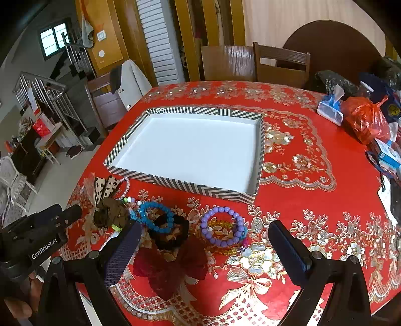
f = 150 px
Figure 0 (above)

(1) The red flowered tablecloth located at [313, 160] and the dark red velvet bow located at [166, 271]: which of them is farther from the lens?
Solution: The red flowered tablecloth.
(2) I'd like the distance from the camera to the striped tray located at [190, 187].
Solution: 0.253 meters.
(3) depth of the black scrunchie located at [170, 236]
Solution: 0.232 meters.
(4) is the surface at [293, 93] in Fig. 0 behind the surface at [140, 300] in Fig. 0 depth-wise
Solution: Yes.
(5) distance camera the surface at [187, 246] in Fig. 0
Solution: 0.210 meters.
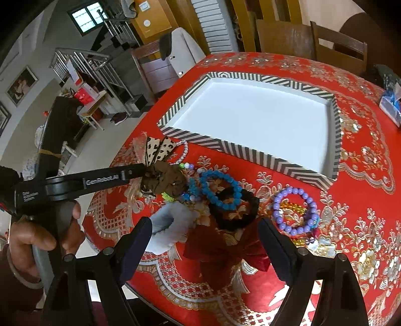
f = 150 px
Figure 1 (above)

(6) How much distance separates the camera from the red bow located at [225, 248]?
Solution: 0.173 meters.
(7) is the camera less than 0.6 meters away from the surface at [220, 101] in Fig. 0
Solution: Yes.
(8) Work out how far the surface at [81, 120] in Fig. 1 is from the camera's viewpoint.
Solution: 2.300 meters.
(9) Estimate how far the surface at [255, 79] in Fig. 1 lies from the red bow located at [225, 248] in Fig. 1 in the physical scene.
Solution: 0.364 meters.
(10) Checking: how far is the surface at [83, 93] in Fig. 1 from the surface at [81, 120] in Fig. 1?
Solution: 0.849 meters.
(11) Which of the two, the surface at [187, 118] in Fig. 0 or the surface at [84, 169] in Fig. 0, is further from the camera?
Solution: The surface at [84, 169] in Fig. 0.
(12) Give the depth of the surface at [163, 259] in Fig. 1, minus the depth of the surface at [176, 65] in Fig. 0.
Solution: -0.739 meters.
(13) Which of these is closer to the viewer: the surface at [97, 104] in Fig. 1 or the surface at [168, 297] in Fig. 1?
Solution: The surface at [168, 297] in Fig. 1.
